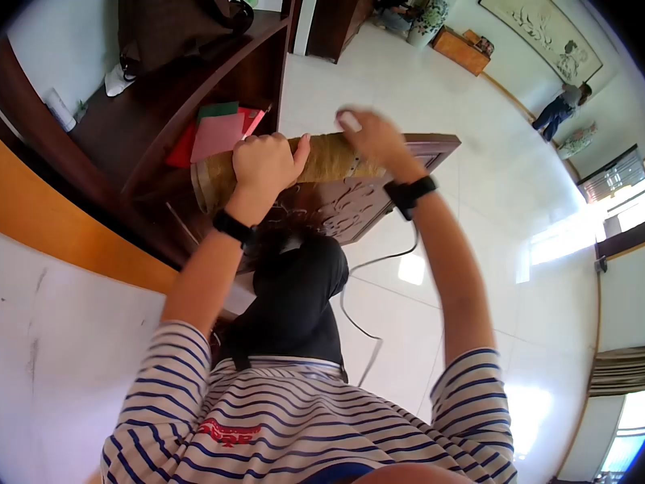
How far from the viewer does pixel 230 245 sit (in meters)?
0.300

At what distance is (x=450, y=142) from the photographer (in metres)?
0.477

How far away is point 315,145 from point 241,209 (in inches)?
5.76

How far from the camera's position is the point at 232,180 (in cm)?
33.2

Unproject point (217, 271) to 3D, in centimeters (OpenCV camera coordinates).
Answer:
(-13.2, 3.6, 29.1)

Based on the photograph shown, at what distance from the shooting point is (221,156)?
1.037 ft

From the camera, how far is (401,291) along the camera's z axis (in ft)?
3.479

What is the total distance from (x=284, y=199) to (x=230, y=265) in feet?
0.738

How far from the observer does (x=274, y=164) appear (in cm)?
31.0

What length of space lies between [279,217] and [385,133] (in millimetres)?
315

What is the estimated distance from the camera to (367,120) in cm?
33.9

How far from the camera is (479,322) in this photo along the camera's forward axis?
25.1 centimetres

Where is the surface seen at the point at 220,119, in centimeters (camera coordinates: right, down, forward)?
(-34.9, -43.9, 74.3)

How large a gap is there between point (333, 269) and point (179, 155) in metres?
0.578

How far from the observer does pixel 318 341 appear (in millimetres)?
513

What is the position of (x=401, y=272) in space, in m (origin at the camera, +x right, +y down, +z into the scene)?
(0.344, 0.127, 1.040)
